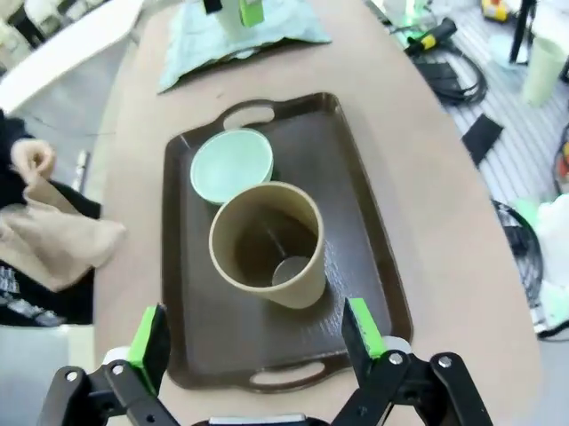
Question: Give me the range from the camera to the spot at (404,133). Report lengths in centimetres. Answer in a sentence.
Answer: It's roughly 44 centimetres from the lens.

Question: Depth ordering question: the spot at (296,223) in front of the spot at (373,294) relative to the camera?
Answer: yes

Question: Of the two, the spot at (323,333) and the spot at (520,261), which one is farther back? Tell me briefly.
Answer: The spot at (520,261), I'd say.

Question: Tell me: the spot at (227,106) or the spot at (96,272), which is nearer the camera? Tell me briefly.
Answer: The spot at (96,272), by the look of it.

